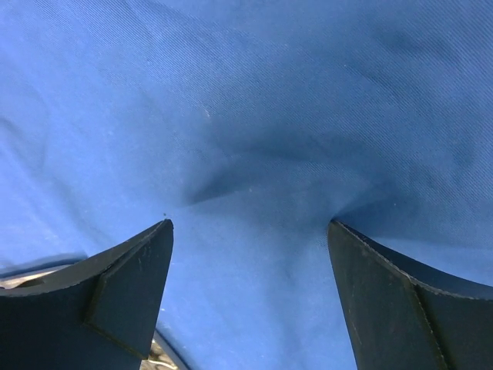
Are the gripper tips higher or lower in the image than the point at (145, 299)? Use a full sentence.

The gripper tips are higher in the image.

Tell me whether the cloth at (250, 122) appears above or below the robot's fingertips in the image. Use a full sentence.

In the image, the cloth at (250, 122) is above the robot's fingertips.

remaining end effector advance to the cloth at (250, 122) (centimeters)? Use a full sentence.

Projected onto the approach axis, the distance from the fingertips to the cloth at (250, 122) comes to 2.2 cm.

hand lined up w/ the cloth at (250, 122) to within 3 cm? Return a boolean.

False

